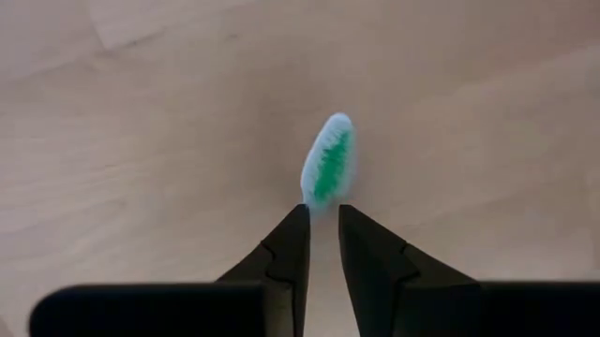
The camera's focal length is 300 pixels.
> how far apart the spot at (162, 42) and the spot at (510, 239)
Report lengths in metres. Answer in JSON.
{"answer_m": 0.147}
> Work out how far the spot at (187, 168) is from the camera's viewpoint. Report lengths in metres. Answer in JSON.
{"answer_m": 0.105}
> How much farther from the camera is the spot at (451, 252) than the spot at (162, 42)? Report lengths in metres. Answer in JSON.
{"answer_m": 0.026}
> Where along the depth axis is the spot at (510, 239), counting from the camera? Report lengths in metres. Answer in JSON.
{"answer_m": 0.121}
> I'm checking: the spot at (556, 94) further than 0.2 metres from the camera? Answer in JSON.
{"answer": false}
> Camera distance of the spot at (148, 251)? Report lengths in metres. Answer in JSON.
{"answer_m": 0.111}
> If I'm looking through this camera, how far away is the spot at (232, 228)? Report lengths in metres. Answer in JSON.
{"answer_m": 0.111}
